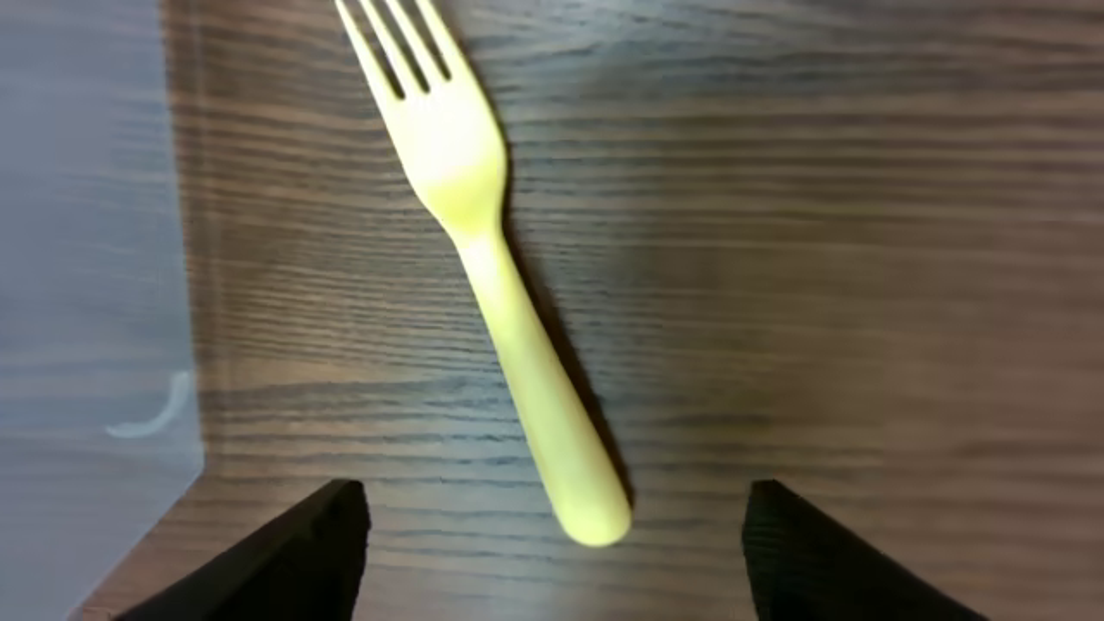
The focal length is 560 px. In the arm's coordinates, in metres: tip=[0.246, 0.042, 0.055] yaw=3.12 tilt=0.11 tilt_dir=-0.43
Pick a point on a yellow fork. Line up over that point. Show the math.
Yellow fork: at (439, 118)
Spot straight below the gripper: (571, 347)
Error right in the image ~ -0.032 m
Error up in the image ~ 0.060 m
Image right, in the arm's axes = (cos(yaw), sin(yaw)) = (cos(3.12), sin(3.12)) = (-1.000, 0.022)
Image up, in the arm's axes = (-sin(yaw), cos(yaw)) = (-0.022, -1.000)
Move = error right * image right + error up * image up = -0.032 * (-1.000, 0.022) + 0.060 * (-0.022, -1.000) = (0.031, -0.061) m
Target = tip + move = (0.246, 0.042) + (0.031, -0.061) = (0.277, -0.019) m
Length of the move = sqrt(0.031**2 + (-0.061)**2) = 0.068 m
Lined up already (within 0.02 m)? 0.068 >= 0.02, so no
